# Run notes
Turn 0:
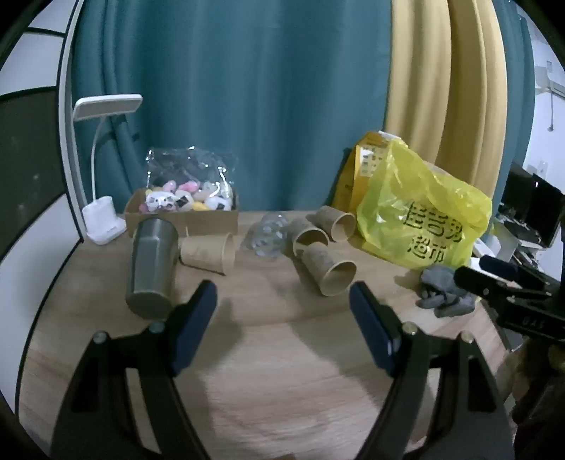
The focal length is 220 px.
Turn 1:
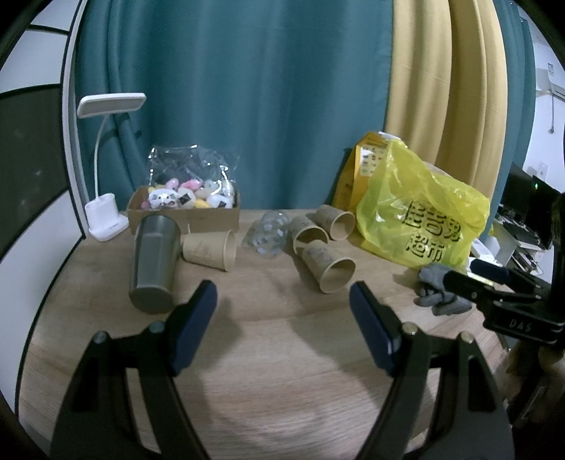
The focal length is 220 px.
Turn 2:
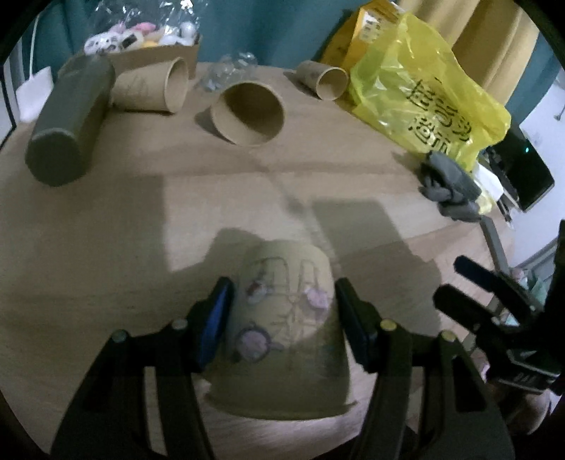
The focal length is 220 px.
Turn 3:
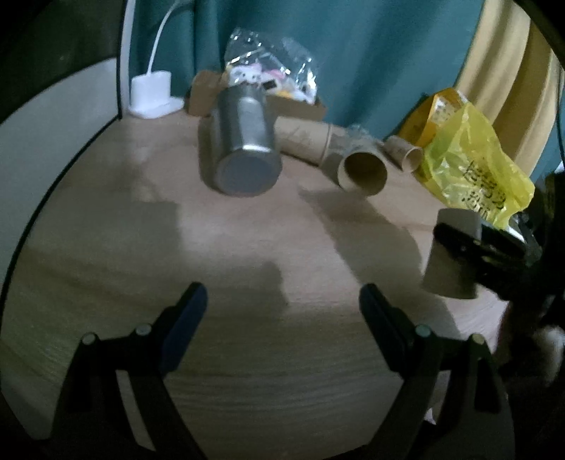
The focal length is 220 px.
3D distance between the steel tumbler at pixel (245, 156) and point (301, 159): 15.9 cm.
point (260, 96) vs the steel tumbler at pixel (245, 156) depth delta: 6.3 cm.
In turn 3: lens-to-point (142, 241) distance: 16.6 cm.
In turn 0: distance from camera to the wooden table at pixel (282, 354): 25.0 cm.
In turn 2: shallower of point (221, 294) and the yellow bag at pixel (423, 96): Point (221, 294).
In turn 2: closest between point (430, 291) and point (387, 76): Point (430, 291).
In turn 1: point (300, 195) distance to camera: 59.5 cm.
